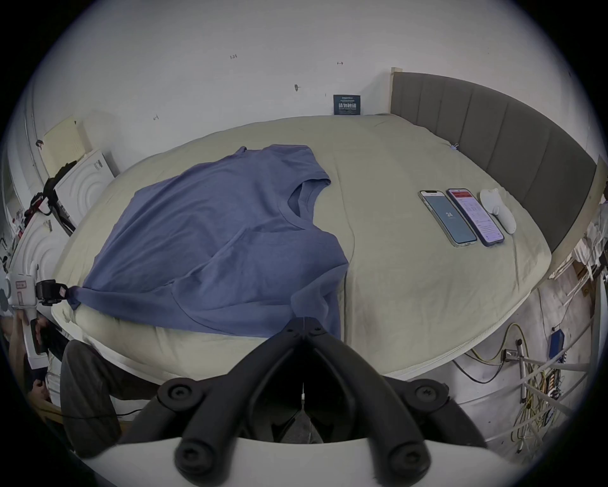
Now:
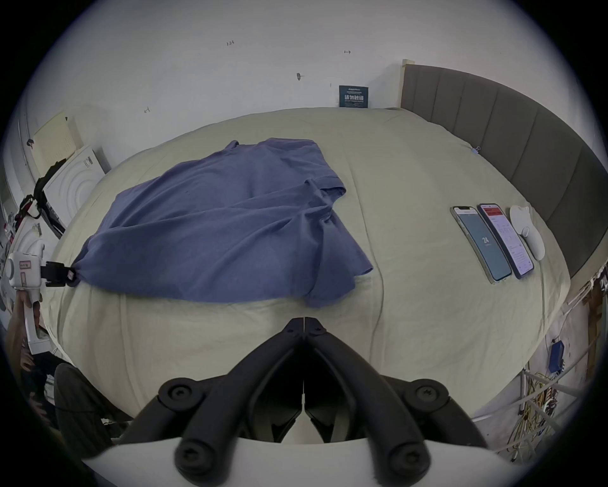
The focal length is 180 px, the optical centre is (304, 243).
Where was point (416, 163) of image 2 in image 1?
[393, 159]
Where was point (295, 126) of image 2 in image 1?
[293, 134]
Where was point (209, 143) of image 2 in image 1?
[219, 149]
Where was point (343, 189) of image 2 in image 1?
[328, 181]
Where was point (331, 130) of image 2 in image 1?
[323, 137]
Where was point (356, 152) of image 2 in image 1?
[342, 154]
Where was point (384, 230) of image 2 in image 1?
[358, 206]
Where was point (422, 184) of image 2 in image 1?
[395, 175]
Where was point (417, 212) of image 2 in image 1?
[387, 194]
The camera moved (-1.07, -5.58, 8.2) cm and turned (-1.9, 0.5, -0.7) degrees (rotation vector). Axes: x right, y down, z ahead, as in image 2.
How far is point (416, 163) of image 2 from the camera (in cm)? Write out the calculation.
Same point in image 1: (393, 159)
Lens distortion: too large to triangulate
Estimated depth ≈ 31.8 cm
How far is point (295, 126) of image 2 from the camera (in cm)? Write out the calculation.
Same point in image 1: (293, 134)
Lens distortion: too large to triangulate
Estimated depth ≈ 48.4 cm
